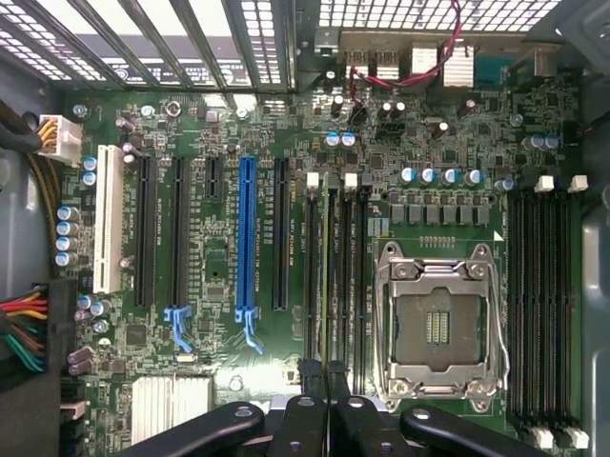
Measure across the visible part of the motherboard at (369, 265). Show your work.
Real size ≈ 31.7 cm
Endpoints: (62, 266), (578, 265)
Apparent size = sqrt((578 - 62)^2 + (266 - 265)^2) = 516 px
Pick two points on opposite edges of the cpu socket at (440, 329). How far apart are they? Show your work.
Real size ≈ 8.3 cm
Endpoints: (439, 397), (442, 258)
Apparent size = sqrt((442 - 439)^2 + (397 - 258)^2) = 139 px
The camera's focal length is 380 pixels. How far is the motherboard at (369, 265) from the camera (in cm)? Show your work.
Distance = focal length * real size / apparent size = 380 * 31.7 / 516 = 23.3 cm
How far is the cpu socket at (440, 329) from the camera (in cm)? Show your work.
Distance = focal length * real size / apparent size = 380 * 8.3 / 139 = 22.7 cm
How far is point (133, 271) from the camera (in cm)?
22.4
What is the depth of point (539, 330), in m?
0.229
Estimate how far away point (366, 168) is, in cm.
23.2
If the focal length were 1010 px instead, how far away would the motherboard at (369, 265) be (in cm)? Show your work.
Distance = focal length * real size / apparent size = 1010 * 31.7 / 516 = 62.0 cm
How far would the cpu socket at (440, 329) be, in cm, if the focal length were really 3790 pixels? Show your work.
Distance = focal length * real size / apparent size = 3790 * 8.3 / 139 = 226.3 cm
